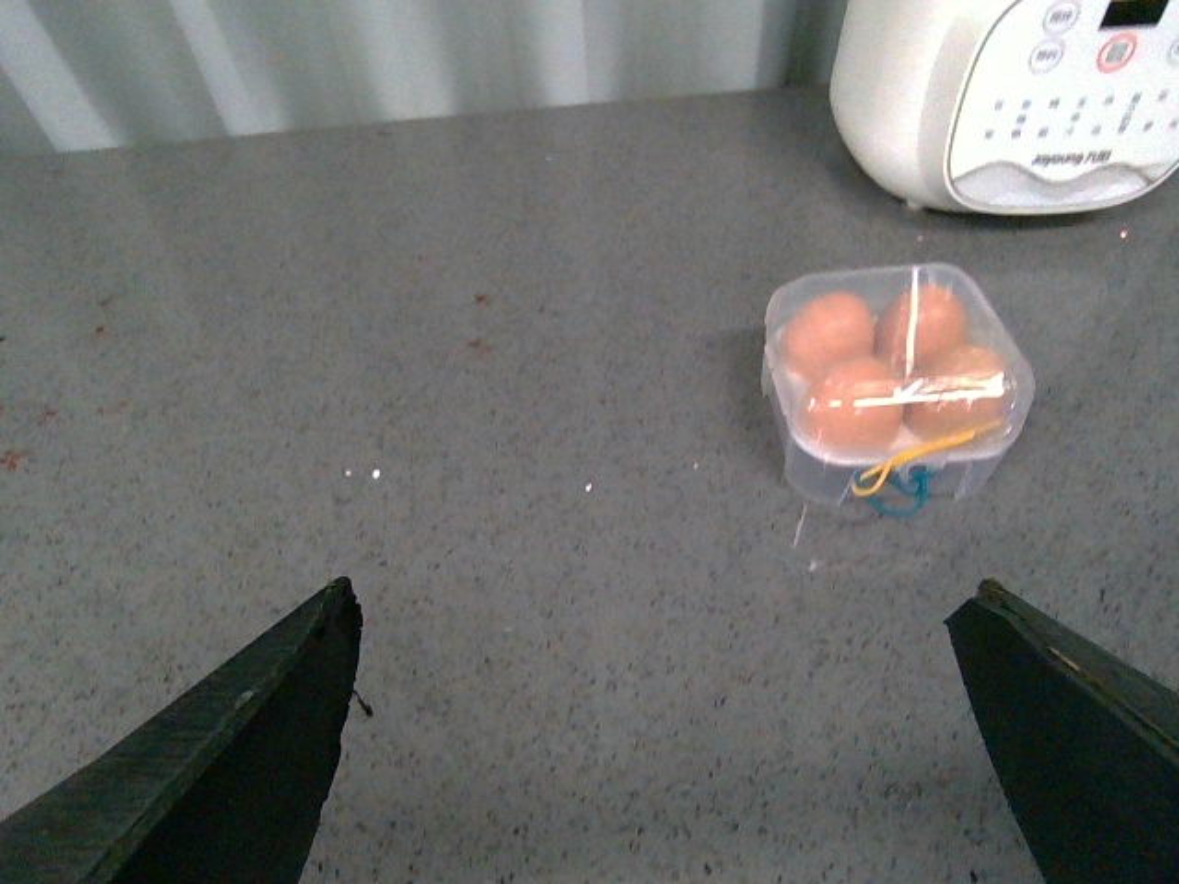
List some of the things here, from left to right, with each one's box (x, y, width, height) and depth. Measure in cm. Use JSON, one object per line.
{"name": "clear plastic container", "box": [763, 263, 270, 245], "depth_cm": 29.8}
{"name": "brown egg", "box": [781, 291, 94, 90], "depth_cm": 32.4}
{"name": "brown egg", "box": [800, 355, 103, 98], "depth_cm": 30.0}
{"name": "white rice cooker", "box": [831, 0, 348, 215], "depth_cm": 40.6}
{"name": "yellow rubber band", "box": [851, 420, 151, 77], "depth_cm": 31.9}
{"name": "blue rubber band", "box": [864, 466, 68, 52], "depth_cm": 30.7}
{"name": "brown egg", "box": [875, 284, 92, 94], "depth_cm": 32.5}
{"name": "brown egg", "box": [905, 344, 108, 96], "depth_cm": 29.4}

